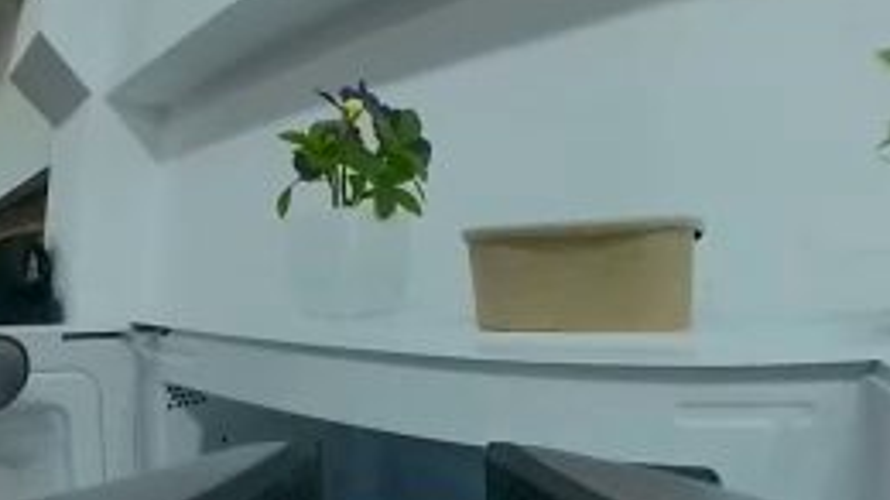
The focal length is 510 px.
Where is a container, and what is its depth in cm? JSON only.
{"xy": [611, 279], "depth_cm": 20.0}
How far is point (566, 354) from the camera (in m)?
0.162
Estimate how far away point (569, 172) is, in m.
0.574
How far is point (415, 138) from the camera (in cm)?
36.1
